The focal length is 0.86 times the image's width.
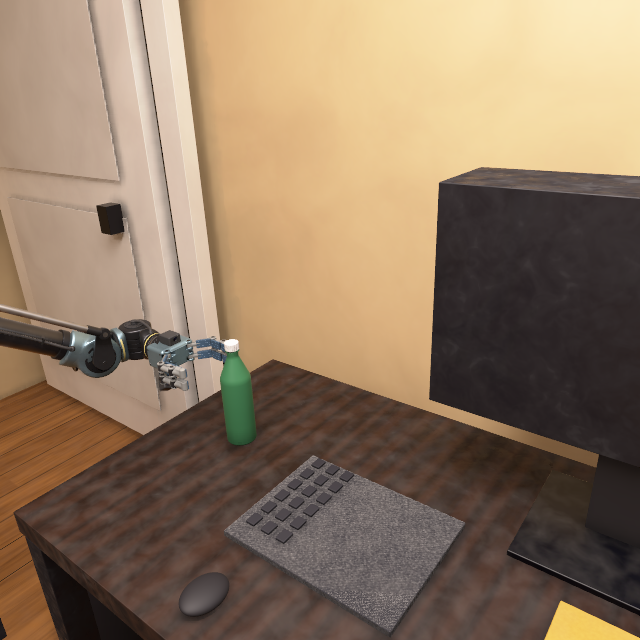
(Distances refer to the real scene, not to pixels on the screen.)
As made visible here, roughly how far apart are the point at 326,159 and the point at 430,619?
1198 millimetres

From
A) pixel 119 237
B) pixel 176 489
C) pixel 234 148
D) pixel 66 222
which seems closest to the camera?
pixel 176 489

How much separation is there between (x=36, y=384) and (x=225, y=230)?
69.64 inches

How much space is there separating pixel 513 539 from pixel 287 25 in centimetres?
137.7

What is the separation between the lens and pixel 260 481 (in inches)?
43.87

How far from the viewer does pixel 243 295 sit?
6.611 feet

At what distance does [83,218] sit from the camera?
213.1 centimetres

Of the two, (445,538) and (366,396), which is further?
(366,396)

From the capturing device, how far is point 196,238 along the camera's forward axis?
1.863 metres

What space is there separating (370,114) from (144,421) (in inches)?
64.78

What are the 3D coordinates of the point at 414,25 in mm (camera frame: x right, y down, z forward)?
(223, -696, 1311)

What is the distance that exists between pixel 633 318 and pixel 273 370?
96.4cm

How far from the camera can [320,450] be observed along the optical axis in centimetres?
120.0

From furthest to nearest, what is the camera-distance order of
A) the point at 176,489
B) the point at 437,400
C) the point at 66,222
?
the point at 66,222, the point at 176,489, the point at 437,400

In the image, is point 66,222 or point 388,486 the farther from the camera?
point 66,222

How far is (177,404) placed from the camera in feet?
7.241

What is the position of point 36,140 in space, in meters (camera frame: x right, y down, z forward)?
(-1.095, -0.693, 2.144)

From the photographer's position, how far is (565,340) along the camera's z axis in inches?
32.99

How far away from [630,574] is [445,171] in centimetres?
94.5

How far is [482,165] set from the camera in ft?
4.353

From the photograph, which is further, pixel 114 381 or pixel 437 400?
pixel 114 381

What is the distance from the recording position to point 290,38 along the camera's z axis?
152.8 cm

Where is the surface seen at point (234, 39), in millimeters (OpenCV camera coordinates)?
(-253, -831, 1645)
